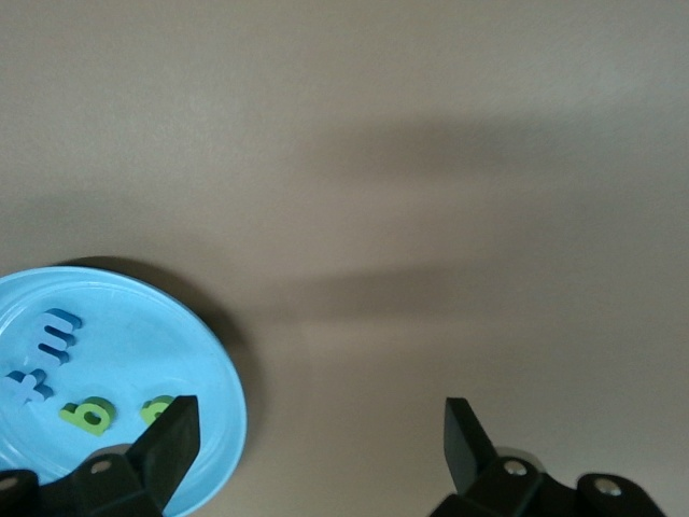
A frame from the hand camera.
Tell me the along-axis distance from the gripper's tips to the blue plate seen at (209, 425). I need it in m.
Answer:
Roughly 0.128 m.
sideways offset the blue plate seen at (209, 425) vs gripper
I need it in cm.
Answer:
8.9 cm to the left to line up with the blue plate seen at (209, 425).
